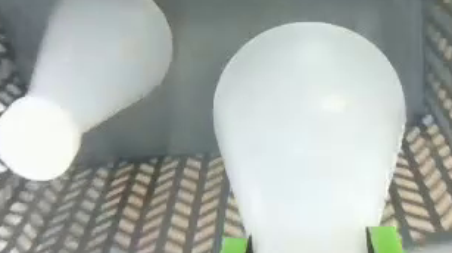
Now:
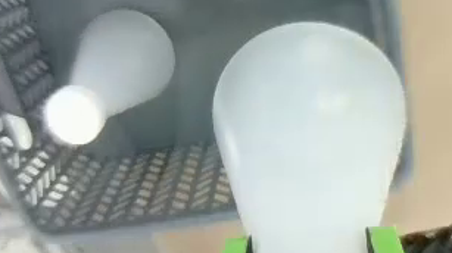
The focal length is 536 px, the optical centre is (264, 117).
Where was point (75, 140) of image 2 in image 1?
[35, 174]
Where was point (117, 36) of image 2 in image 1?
[97, 18]
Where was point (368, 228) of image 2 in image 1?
on the gripper
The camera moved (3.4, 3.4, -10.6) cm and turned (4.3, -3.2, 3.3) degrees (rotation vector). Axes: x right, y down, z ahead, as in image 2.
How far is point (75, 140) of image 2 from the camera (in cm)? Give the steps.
Match in image 1: (35, 174)
Lens distortion: too large to triangulate
Depth ≈ 34.0 cm
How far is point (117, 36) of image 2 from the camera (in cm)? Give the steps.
Match in image 1: (97, 18)
Lens distortion: too large to triangulate
Depth ≈ 40.4 cm
